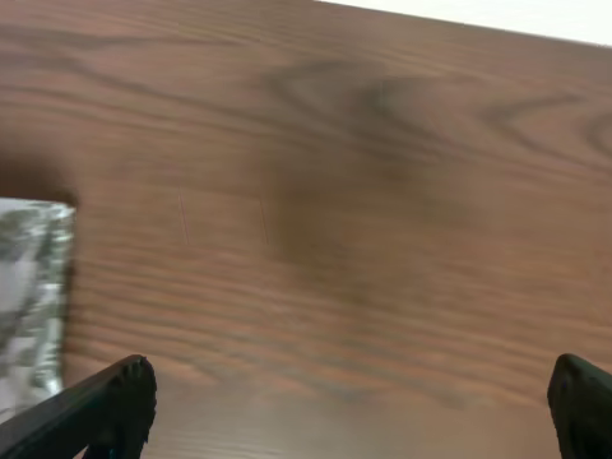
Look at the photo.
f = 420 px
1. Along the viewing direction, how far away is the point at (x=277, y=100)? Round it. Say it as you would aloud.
Thirty-seven centimetres
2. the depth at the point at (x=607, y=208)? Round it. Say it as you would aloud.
Thirty-four centimetres
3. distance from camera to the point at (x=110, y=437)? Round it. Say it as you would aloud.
Nine centimetres
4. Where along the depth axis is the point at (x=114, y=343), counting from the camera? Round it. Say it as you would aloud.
Thirty-one centimetres
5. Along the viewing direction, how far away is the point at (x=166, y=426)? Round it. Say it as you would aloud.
Twenty-nine centimetres
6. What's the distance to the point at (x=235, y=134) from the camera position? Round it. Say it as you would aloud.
Thirty-six centimetres
